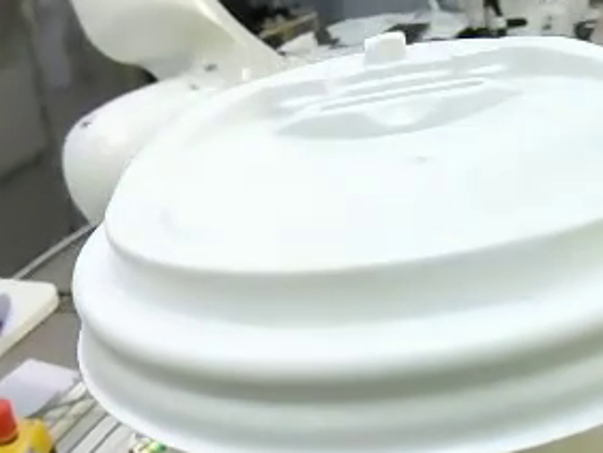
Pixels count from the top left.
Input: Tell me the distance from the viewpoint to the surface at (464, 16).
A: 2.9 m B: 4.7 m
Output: A
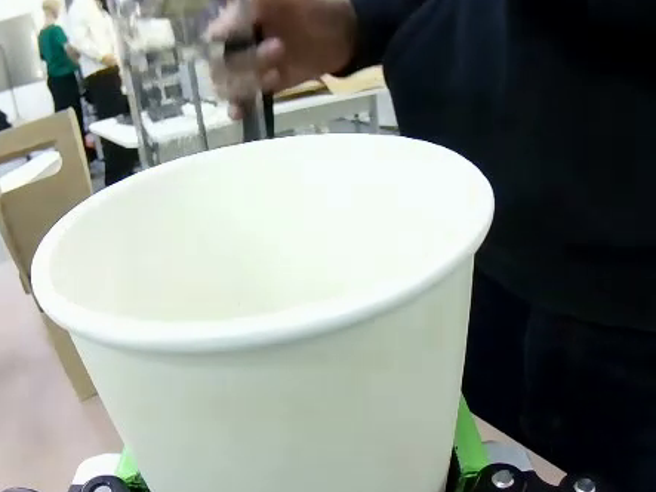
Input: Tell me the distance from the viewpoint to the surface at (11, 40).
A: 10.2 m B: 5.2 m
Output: B
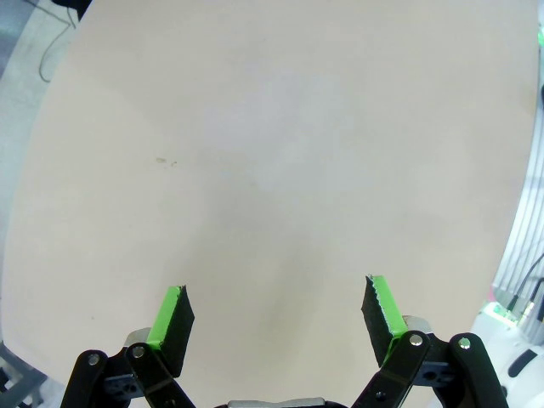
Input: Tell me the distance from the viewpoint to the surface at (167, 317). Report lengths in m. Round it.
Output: 0.1 m
